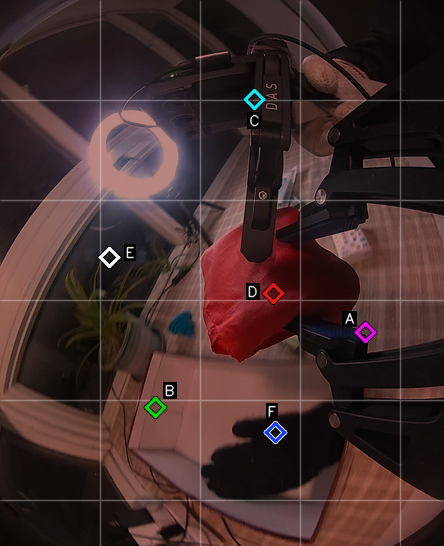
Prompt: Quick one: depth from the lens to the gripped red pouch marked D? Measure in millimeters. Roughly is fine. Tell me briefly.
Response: Roughly 112 mm.

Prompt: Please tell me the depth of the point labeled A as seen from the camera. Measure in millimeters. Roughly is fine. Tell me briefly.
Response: Looks like 220 mm.

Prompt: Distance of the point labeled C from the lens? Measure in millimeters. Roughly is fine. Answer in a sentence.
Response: I'd estimate 70 mm.

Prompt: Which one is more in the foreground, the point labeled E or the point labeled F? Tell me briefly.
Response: The point labeled F, it seems.

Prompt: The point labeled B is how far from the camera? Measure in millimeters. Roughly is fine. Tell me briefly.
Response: Depth: 288 mm.

